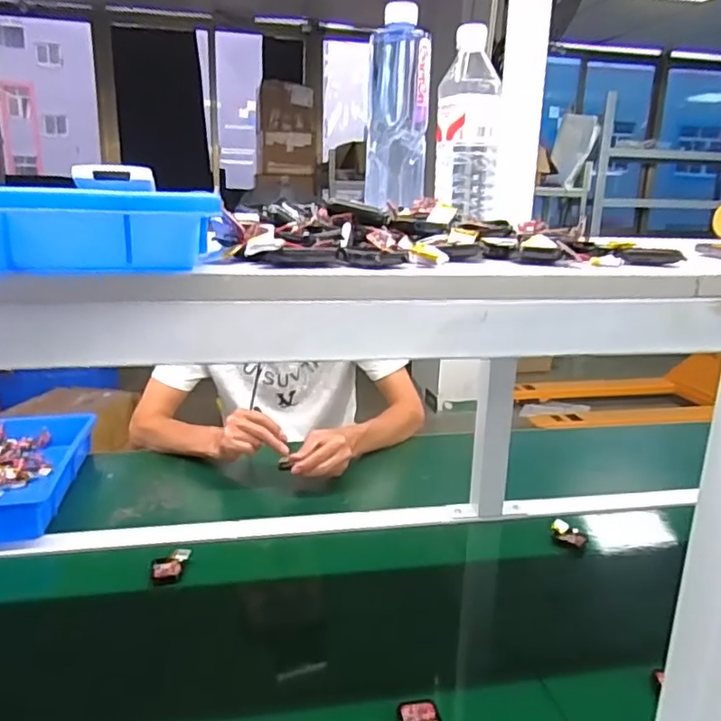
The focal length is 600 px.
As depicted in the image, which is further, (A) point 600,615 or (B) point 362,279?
(A) point 600,615

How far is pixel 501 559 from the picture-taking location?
0.894m

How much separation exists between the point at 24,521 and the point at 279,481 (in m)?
0.460

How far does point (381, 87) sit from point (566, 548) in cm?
63.4

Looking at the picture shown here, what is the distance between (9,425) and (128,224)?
0.887 m

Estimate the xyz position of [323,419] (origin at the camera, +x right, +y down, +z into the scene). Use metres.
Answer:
(-0.079, 0.124, 1.252)

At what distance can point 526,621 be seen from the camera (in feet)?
2.874

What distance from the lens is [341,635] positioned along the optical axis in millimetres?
1094

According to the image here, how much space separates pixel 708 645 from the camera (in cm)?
44.7

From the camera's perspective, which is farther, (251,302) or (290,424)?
(290,424)

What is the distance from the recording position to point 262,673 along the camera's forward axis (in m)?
1.095

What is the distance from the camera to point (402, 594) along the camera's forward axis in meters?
1.098

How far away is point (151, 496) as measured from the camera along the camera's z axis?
0.917m

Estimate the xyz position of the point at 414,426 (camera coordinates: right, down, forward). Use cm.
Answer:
(10.4, 12.6, 115.3)

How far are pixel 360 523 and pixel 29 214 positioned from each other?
680 millimetres

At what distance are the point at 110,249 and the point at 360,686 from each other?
0.980 m

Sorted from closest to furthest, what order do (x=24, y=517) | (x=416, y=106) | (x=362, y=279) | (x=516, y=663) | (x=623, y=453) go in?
(x=362, y=279) < (x=416, y=106) < (x=24, y=517) < (x=516, y=663) < (x=623, y=453)

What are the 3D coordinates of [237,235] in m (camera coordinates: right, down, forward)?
(-0.082, -0.084, 0.399)

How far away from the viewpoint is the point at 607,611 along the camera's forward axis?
790 millimetres

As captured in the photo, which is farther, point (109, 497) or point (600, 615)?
point (109, 497)

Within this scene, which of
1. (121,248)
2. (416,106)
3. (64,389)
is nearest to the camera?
(121,248)

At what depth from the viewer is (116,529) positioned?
2.694 feet

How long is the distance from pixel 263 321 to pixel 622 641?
69.4cm
